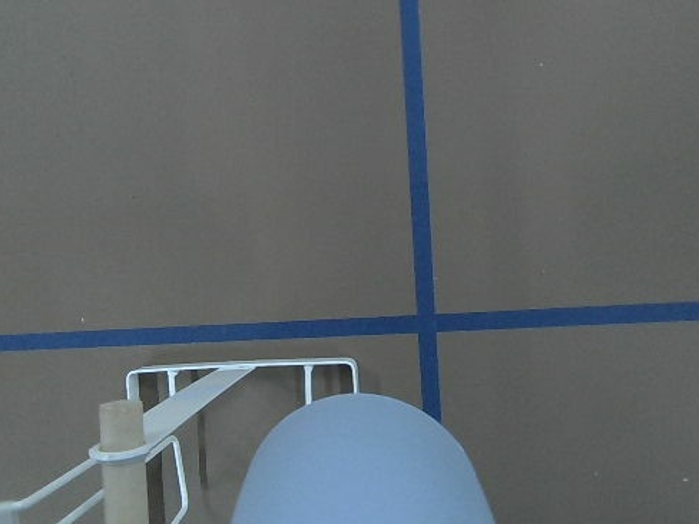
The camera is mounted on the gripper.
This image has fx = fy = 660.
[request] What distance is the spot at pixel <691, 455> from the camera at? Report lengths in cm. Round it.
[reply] 36 cm.
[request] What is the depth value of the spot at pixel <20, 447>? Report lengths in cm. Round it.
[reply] 39 cm.
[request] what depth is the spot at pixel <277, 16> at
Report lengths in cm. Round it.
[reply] 38 cm.
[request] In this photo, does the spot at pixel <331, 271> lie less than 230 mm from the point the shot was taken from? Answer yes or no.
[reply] No.
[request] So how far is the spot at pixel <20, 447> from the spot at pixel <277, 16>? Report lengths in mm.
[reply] 298 mm.
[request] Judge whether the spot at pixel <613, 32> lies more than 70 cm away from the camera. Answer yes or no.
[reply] No.
